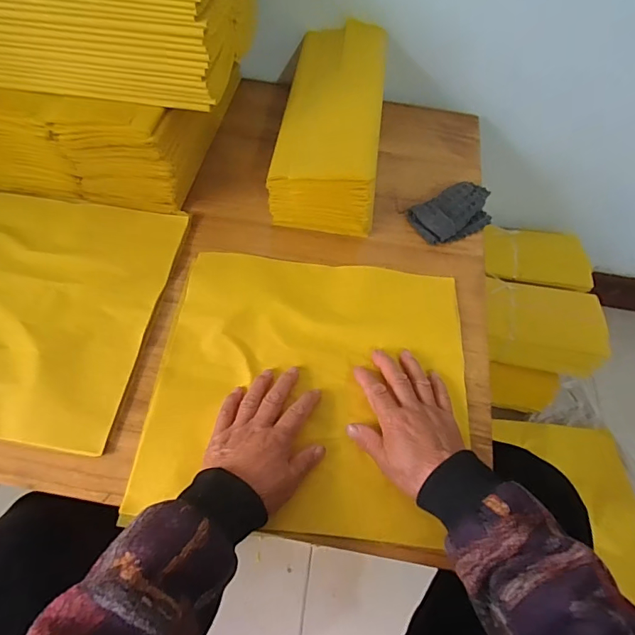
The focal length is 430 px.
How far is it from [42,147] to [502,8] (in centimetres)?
108.4

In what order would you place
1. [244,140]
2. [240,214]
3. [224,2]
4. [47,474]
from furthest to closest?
[244,140] > [240,214] > [224,2] > [47,474]

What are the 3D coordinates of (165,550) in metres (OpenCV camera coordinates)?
(-0.099, 0.153, 0.285)

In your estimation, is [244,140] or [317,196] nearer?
[317,196]

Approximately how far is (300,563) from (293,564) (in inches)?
0.50

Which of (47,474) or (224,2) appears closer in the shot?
(47,474)

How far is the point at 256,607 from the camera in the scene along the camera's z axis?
2.406 feet

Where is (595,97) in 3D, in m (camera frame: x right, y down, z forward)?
(0.615, -0.486, 0.960)

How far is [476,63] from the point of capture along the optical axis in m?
1.131

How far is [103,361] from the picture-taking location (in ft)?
1.462

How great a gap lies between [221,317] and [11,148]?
0.324 metres

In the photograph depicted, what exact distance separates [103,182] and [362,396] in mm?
411

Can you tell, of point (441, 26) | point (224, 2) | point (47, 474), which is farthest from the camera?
point (441, 26)

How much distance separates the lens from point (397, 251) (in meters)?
0.553

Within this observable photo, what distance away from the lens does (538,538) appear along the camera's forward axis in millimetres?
309

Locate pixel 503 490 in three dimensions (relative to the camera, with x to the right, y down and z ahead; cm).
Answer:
(14.5, 13.5, 34.0)

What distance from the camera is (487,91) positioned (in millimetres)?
1135

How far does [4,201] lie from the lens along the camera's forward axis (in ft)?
1.783

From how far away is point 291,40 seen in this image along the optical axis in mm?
701

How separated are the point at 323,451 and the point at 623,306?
105.5 centimetres

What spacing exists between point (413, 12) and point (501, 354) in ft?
3.266

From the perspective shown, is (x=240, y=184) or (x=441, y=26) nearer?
(x=240, y=184)

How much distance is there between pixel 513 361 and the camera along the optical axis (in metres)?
0.756
